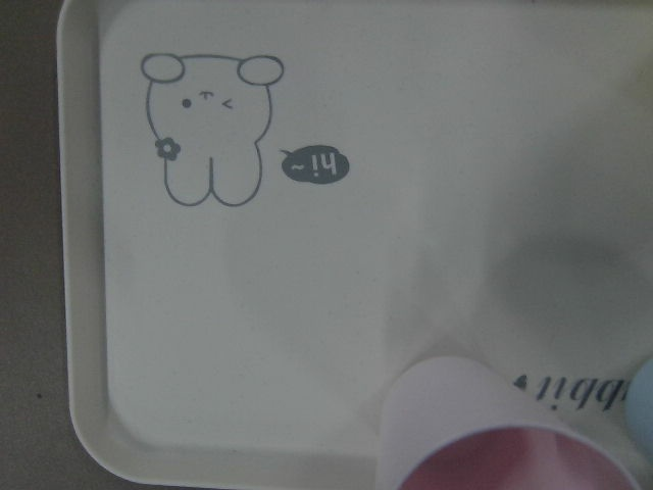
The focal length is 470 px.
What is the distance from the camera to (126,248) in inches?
8.22

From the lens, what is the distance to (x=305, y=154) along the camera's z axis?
201 millimetres

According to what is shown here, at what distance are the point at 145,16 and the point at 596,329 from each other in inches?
9.13

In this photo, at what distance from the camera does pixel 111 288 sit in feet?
0.693

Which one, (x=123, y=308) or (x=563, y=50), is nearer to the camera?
(x=563, y=50)

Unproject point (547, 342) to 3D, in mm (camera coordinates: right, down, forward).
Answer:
(96, 41, 206)

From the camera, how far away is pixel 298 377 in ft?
0.699

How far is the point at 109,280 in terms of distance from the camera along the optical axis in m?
0.211

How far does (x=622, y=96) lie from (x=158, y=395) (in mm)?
237

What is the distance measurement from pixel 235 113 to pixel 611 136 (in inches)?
6.15

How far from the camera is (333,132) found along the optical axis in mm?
199

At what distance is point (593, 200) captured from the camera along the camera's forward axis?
198 millimetres

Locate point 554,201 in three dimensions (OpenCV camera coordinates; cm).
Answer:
(9.6, -1.9, 19.9)

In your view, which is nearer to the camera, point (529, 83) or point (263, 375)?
point (529, 83)

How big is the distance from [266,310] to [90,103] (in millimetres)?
116

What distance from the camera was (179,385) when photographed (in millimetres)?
215

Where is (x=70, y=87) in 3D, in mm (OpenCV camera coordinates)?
(-108, -68, 199)

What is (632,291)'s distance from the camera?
0.662 ft

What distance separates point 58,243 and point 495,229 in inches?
7.54

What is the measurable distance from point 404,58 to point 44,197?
0.547 feet
